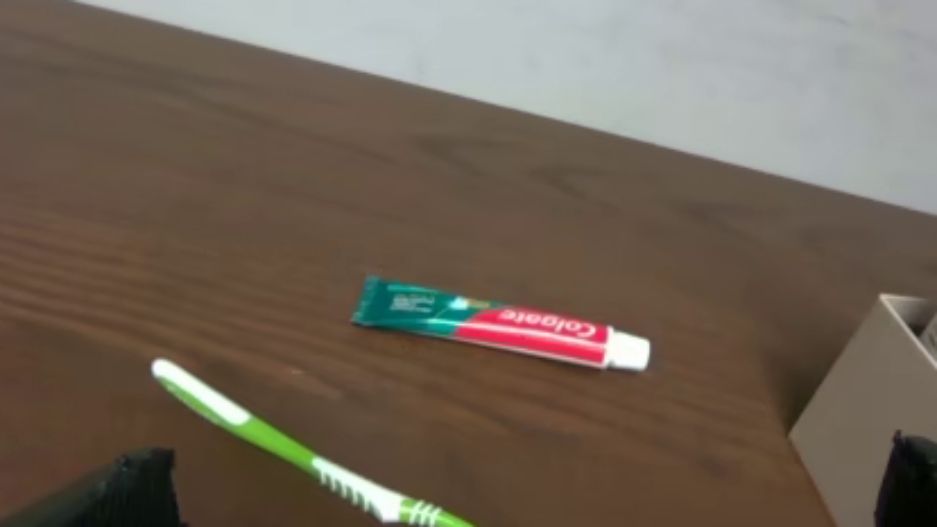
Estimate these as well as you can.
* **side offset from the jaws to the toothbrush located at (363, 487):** 6 centimetres to the left.
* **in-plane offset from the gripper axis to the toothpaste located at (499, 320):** 1 centimetre to the left / 13 centimetres down.
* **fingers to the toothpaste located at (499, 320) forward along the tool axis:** 24 centimetres.
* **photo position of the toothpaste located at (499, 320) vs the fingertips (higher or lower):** Higher.
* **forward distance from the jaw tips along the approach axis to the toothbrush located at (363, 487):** 13 centimetres.
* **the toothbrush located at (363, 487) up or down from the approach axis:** It's down.
